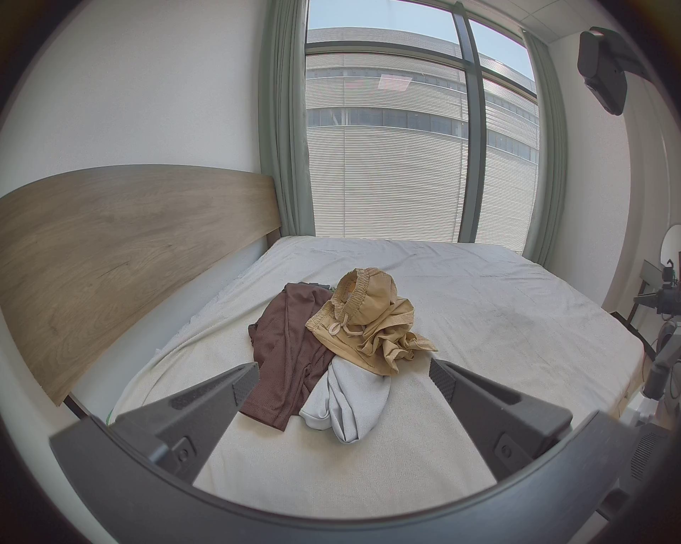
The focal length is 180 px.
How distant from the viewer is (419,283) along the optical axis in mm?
722

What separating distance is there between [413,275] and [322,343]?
0.567 metres

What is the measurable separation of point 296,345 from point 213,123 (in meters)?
1.032

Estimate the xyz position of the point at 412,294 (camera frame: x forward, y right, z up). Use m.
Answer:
(0.646, 0.265, -0.082)

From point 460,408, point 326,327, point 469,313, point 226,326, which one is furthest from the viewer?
point 469,313

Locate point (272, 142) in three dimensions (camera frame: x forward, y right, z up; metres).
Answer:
(1.105, -0.482, 0.932)

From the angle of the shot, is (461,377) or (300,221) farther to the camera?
(300,221)

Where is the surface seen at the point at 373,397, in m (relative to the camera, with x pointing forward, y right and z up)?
(0.279, 0.058, -0.219)

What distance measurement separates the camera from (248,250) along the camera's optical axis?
1040 mm

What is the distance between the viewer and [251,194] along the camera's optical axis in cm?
94.3

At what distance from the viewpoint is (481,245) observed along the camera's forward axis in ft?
4.302

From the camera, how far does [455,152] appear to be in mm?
1217

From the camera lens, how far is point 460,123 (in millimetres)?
1107

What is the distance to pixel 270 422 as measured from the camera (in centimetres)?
24.0

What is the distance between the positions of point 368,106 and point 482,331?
1.633 m

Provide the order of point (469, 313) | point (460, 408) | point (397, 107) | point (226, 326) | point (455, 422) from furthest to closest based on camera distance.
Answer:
point (397, 107)
point (469, 313)
point (226, 326)
point (455, 422)
point (460, 408)

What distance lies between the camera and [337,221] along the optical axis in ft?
4.869

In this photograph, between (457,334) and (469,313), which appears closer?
(457,334)

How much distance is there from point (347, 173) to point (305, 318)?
1.273 m

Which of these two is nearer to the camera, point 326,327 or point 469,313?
point 326,327

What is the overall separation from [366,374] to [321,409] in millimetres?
119

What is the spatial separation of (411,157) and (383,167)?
0.253 m

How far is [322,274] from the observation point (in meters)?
0.793
